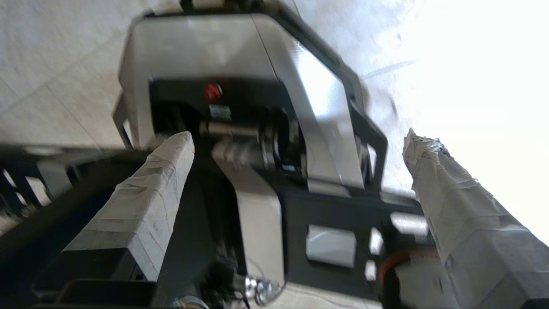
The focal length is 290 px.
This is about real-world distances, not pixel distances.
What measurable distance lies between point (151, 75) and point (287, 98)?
24.6 centimetres

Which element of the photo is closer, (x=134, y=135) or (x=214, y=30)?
(x=214, y=30)

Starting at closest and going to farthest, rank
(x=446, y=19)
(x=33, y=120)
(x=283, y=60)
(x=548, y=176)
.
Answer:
(x=283, y=60) → (x=446, y=19) → (x=548, y=176) → (x=33, y=120)

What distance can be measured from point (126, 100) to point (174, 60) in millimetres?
161

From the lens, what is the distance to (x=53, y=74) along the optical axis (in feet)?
2.998

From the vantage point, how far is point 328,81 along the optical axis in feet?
1.433

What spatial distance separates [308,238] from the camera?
0.344 metres

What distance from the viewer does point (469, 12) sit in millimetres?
522

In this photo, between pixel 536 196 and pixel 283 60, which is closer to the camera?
pixel 283 60

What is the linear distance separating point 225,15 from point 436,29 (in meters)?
0.408

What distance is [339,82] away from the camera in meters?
0.438

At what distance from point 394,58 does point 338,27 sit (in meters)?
0.133

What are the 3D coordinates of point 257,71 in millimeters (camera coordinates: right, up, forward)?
(-25, 128, 451)

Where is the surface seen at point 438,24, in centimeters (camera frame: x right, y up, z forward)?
(31.3, 24.8, 54.7)

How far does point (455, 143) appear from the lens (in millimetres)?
672

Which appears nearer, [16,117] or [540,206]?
[540,206]

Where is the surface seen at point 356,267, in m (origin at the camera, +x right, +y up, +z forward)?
(0.098, -0.136, 0.343)

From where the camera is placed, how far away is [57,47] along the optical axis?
0.840 metres

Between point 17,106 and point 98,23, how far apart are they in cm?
60.9

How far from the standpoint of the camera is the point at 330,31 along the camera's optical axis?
2.005 feet

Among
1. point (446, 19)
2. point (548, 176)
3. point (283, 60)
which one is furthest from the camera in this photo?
point (548, 176)

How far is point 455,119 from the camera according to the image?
64.0cm

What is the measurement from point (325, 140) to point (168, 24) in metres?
0.310
